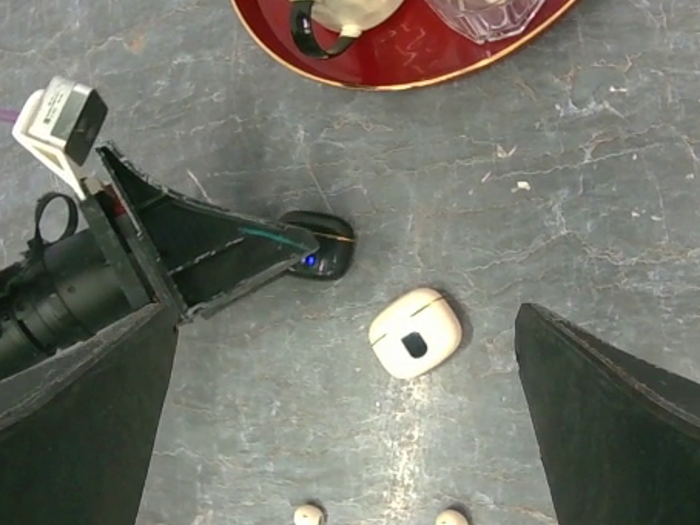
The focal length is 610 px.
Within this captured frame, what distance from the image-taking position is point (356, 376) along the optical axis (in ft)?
1.290

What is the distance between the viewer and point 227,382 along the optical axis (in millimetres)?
434

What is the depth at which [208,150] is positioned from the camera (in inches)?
18.14

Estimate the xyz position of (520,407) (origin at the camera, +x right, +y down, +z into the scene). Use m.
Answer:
(0.098, 0.083, 0.350)

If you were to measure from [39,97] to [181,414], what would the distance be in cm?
24.0

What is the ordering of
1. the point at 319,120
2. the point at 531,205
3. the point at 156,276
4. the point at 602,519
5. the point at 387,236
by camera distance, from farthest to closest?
the point at 319,120 > the point at 387,236 > the point at 531,205 > the point at 156,276 > the point at 602,519

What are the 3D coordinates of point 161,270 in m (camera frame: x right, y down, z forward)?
(-0.094, 0.004, 0.299)

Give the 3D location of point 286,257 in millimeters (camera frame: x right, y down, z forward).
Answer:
(-34, -3, 326)

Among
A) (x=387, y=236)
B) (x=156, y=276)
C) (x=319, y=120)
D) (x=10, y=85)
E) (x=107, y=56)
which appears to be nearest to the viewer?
(x=156, y=276)

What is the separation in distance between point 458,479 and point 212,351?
7.65 inches

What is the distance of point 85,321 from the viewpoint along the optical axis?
1.062 ft

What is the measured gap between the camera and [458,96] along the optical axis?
0.382 meters

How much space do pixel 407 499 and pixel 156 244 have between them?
0.214 metres

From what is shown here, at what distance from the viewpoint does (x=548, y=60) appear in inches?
14.17

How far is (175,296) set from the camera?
11.73 inches

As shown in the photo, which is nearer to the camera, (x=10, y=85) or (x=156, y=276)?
(x=156, y=276)

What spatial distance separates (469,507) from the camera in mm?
356

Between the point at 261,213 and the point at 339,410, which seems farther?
the point at 261,213

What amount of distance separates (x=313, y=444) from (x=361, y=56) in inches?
10.37

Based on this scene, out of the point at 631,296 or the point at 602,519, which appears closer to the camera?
the point at 602,519

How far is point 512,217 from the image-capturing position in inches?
14.22

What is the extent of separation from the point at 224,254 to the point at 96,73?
0.304m

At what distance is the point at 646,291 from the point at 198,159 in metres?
0.326
